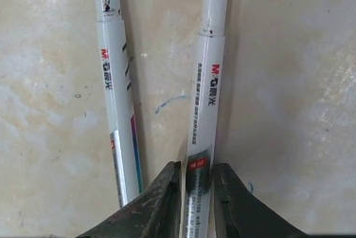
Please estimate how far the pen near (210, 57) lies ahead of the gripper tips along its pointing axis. roughly 2.0 cm
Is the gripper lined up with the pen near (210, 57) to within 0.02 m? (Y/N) N
